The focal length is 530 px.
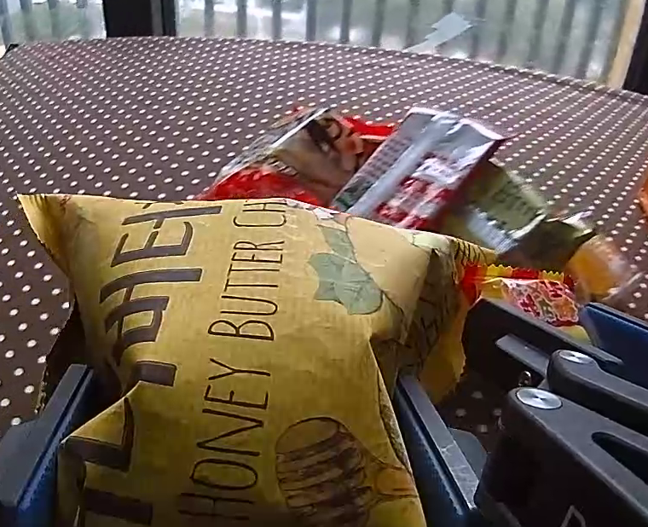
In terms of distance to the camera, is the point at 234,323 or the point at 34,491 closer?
the point at 34,491

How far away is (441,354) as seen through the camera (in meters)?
0.132

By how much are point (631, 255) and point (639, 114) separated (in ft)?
0.906

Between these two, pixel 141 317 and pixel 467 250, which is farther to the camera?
pixel 467 250

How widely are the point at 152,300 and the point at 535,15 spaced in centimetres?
73.7

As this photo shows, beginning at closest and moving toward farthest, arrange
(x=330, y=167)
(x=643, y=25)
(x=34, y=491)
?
(x=34, y=491)
(x=330, y=167)
(x=643, y=25)

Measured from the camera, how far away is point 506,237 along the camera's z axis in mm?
200

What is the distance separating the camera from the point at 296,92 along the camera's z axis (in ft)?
1.384

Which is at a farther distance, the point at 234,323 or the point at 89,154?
the point at 89,154

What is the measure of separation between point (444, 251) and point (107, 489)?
0.310 feet

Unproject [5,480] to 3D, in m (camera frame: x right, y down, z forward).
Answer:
(-0.052, 0.038, 0.072)

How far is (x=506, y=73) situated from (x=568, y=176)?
7.60 inches

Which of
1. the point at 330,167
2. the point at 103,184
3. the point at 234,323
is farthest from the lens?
the point at 103,184

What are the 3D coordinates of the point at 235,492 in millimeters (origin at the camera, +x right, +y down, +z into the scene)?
(-14, 40, 84)

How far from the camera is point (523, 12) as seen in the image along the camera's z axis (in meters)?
0.648

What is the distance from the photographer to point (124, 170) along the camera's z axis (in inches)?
12.73

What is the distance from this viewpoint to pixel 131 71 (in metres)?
0.441

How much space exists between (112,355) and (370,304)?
53 mm

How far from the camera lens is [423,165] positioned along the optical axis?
0.229 meters

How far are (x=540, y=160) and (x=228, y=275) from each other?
0.337 meters

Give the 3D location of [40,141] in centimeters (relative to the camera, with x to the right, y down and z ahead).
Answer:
(-21.1, -9.2, 34.7)

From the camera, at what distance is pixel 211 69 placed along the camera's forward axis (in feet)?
1.473

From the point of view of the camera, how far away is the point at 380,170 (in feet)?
0.782
